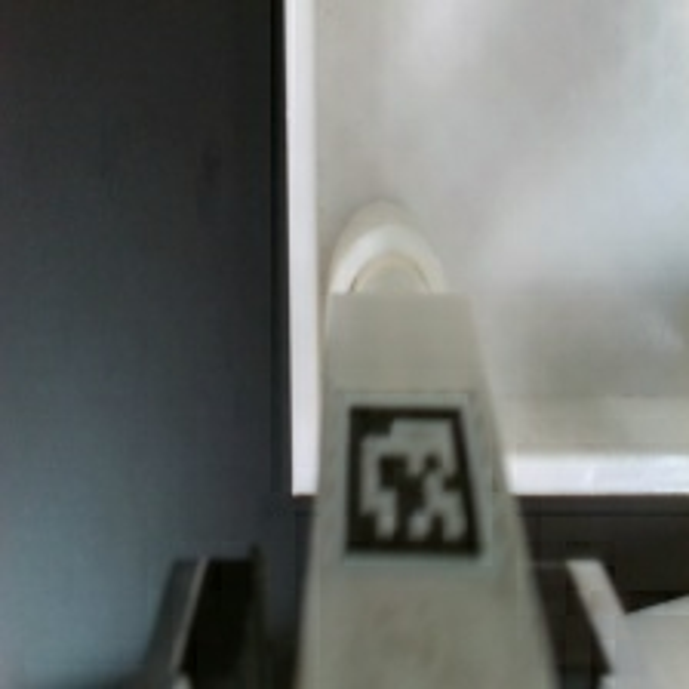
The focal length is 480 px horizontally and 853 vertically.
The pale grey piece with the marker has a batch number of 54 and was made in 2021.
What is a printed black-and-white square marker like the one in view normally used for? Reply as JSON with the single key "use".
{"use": "letting a camera identify an object and track its position and orientation"}
what is distance between the slab at pixel x=539, y=216 and the spot at pixel x=75, y=441
156 millimetres.
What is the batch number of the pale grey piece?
Batch number 54
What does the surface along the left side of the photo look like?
It is a plain, dark grey surface with a slight bluish tint.
As seen in the photo, which lies farther from the camera: the spot at pixel x=75, y=441 or the spot at pixel x=536, y=444?
The spot at pixel x=75, y=441.
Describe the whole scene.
A long, pale grey piece carrying a black-and-white square marker extends up from the bottom of the view, with dark gripper parts on either side. Beyond it is a corner of a white, flat-looking object with bright edges, and a rounded white shape sits at the far end of the grey piece. The area to the left is dark and plain, and the picture is rather blurry.
How far does the camera sit from the slab at pixel x=539, y=216?
150 millimetres.
